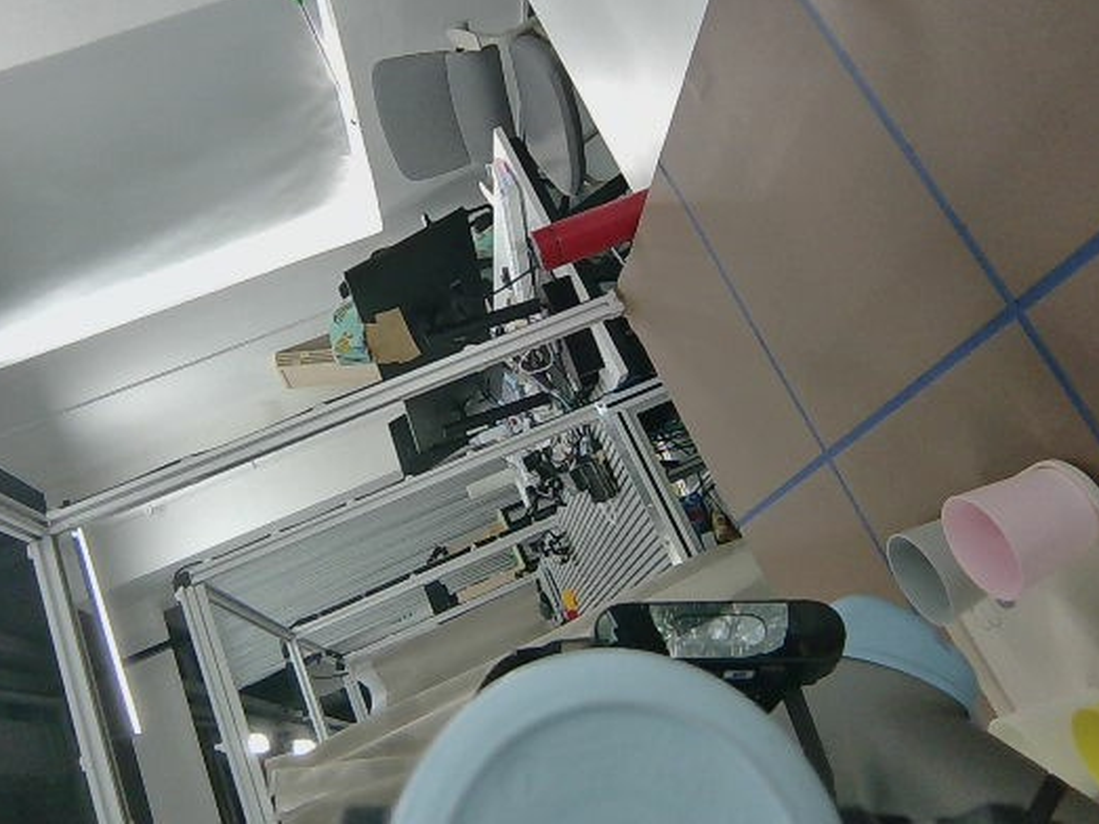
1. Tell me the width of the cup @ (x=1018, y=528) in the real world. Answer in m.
around 0.064 m
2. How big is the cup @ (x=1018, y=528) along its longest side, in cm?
around 9.6 cm
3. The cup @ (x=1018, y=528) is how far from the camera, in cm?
around 63.9 cm
